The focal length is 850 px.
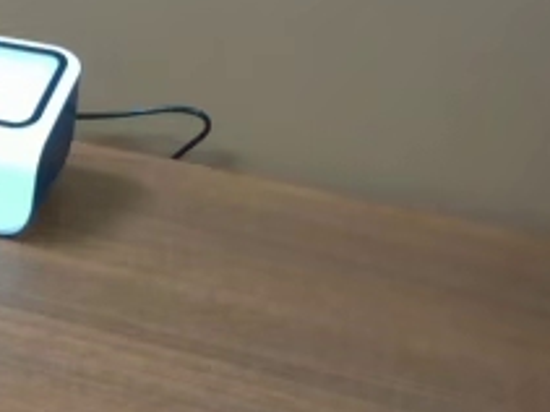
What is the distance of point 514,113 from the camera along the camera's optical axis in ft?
2.081

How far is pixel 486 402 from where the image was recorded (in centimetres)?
44.9

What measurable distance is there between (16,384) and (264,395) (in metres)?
0.119

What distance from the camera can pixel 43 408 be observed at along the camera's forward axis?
376mm

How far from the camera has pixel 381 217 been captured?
618 mm

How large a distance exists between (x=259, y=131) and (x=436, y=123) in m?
0.128

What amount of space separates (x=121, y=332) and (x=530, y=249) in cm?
30.9

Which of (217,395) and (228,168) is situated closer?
(217,395)

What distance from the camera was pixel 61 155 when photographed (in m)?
0.528

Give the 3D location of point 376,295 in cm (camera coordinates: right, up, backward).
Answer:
(5.7, -5.3, -52.3)

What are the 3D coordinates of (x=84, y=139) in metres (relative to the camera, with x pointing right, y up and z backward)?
(-0.155, 0.054, -0.670)

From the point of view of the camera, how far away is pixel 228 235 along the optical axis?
553 millimetres

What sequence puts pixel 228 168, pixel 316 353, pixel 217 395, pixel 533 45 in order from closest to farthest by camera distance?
pixel 217 395, pixel 316 353, pixel 533 45, pixel 228 168

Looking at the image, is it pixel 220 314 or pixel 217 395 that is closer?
pixel 217 395

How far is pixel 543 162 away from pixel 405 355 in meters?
0.241

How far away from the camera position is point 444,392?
1.470 ft

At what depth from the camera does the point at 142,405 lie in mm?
391

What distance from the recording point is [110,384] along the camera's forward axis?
0.399 meters

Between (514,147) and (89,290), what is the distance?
33.7cm

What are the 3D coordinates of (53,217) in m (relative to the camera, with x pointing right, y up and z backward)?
(-0.143, -0.008, -0.531)

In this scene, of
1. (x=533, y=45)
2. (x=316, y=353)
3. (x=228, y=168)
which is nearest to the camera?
(x=316, y=353)

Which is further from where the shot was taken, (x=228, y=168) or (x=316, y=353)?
(x=228, y=168)
